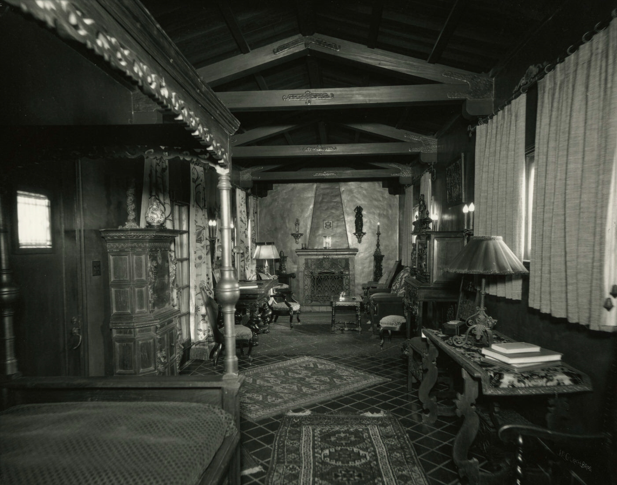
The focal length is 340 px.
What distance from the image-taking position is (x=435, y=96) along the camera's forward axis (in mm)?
4227

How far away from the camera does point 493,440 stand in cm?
260

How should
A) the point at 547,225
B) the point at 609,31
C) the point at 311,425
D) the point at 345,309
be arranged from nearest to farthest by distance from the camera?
the point at 609,31 → the point at 547,225 → the point at 311,425 → the point at 345,309

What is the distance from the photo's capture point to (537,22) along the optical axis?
2.98 m

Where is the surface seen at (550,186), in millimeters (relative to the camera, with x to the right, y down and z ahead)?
(1775, -412, 2527)

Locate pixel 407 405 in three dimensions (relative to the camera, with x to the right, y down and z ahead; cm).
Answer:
(103, 169, 356)

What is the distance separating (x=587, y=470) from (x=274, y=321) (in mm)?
6112

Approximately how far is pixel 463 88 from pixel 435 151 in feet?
7.81

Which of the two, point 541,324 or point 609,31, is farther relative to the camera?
point 541,324

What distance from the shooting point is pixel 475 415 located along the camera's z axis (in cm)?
233

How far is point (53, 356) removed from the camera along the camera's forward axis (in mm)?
2959

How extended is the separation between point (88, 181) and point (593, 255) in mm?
4189

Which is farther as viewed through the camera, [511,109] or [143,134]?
[511,109]

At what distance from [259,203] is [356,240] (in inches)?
123

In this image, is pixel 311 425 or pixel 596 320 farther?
pixel 311 425

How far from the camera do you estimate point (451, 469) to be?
2.54 meters

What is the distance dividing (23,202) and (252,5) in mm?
2846

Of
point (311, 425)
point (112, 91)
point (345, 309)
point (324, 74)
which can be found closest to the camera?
point (311, 425)

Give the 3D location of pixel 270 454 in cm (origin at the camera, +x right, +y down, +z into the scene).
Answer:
(-30, 169, 273)

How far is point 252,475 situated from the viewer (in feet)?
8.16

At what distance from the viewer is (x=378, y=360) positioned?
500 cm

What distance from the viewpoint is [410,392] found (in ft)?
12.7

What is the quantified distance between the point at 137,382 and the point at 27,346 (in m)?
1.24
